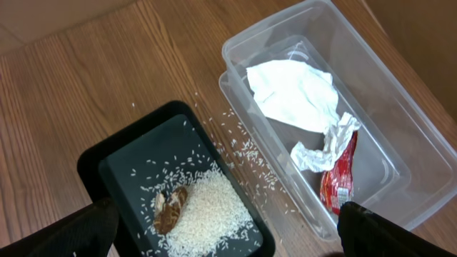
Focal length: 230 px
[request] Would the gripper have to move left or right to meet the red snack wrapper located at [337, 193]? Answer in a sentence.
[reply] For alignment with the red snack wrapper located at [337, 193], the direction of travel is right.
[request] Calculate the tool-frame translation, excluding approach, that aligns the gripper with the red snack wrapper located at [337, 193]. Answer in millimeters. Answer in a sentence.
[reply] Aligning the claw with the red snack wrapper located at [337, 193] in the gripper's frame takes 162 millimeters to the right and 165 millimeters down.
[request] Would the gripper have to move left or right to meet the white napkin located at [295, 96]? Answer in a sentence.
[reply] For alignment with the white napkin located at [295, 96], the direction of travel is right.
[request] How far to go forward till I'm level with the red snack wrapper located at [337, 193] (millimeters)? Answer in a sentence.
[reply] The remaining forward travel before the fingers are even with the red snack wrapper located at [337, 193] is 197 millimeters.
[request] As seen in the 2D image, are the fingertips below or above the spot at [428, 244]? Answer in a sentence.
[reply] In the 2D image, the fingertips are above the spot at [428, 244].
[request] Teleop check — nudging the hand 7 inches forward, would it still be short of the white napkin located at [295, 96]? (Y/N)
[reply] Y
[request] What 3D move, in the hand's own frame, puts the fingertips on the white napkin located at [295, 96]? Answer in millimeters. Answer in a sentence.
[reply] Measured from the fingertips in the tool frame, the white napkin located at [295, 96] lies 112 millimeters to the right, 49 millimeters down and 305 millimeters forward.
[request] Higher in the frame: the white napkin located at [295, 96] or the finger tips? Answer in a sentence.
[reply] In the frame, the white napkin located at [295, 96] appears higher than the finger tips.
